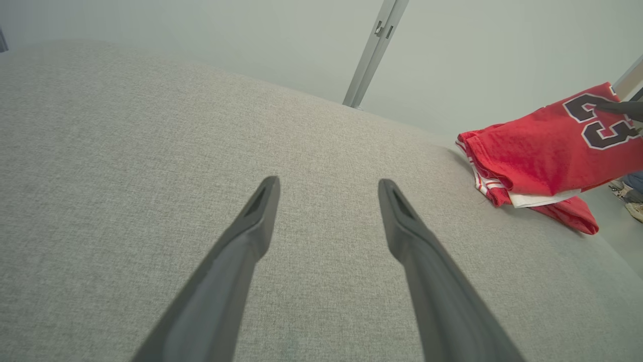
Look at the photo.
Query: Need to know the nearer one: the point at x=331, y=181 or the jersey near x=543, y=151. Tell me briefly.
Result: The point at x=331, y=181, I think.
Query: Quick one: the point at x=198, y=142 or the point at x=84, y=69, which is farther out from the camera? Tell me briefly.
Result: Probably the point at x=84, y=69.
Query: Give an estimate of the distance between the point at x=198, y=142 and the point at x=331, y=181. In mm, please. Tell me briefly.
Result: approx 144mm
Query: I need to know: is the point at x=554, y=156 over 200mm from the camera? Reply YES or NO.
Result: YES
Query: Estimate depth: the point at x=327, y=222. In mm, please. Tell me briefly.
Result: Its depth is about 229mm.
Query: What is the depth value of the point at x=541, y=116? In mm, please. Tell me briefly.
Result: About 365mm from the camera.
